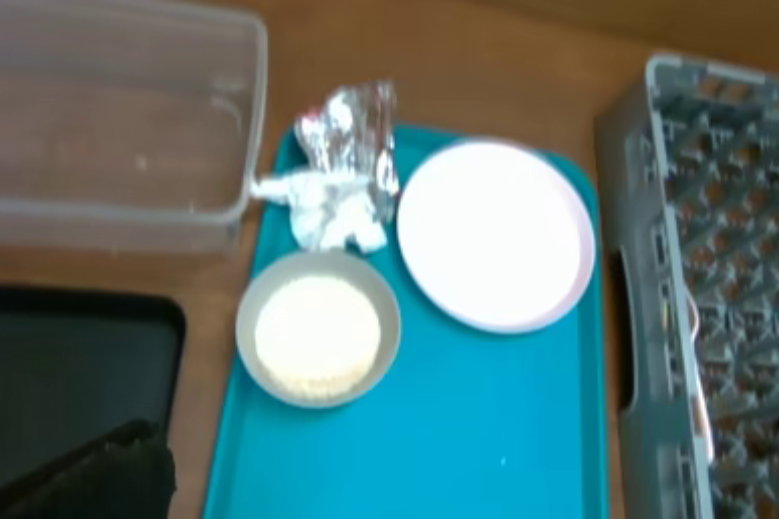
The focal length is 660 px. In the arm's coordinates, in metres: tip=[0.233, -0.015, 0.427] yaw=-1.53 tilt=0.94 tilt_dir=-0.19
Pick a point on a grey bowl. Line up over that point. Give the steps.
Grey bowl: pixel (300, 264)
Spot straight below the gripper: (299, 516)
Offset right in the picture ≈ -0.024 m
Offset up in the picture ≈ 0.180 m
Picture right, in the arm's axes = (cos(yaw), sin(yaw)) = (cos(-1.53), sin(-1.53)) = (0.041, -0.999)
Picture up, in the arm's axes = (-sin(yaw), cos(yaw)) = (0.999, 0.041)
Move = offset right · picture right + offset up · picture up = -0.024 · (0.041, -0.999) + 0.180 · (0.999, 0.041) = (0.179, 0.031) m
Goal = tip + move = (0.233, -0.015) + (0.179, 0.031) = (0.412, 0.016) m
Distance to move = √(0.179² + 0.031²) = 0.182 m
Already lined up (within 0.02 m)? 0.182 ≥ 0.02, so no
